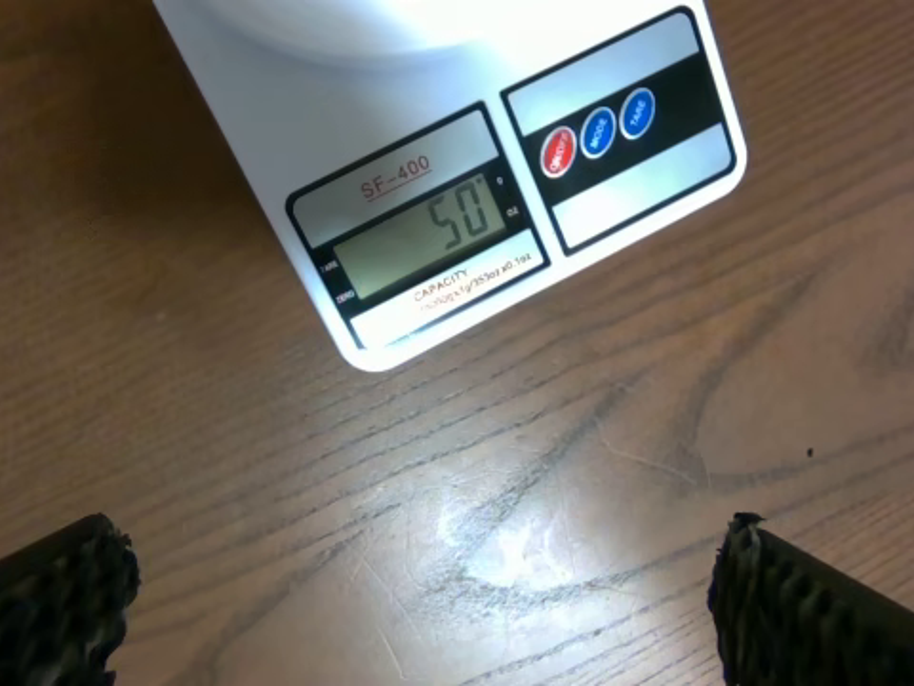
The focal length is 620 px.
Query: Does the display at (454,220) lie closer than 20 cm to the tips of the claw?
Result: Yes.
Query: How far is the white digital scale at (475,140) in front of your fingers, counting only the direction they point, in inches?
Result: Roughly 4.9 in.
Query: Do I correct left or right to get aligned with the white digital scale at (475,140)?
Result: Right.
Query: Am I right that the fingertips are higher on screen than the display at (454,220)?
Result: No.
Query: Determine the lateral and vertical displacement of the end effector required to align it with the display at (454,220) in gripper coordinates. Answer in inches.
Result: Right: 0.3 in, up: 0.9 in.
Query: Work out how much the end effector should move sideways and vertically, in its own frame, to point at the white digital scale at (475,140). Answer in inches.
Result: Right: 0.5 in, up: 1.8 in.
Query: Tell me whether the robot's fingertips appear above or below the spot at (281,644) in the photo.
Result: Above.
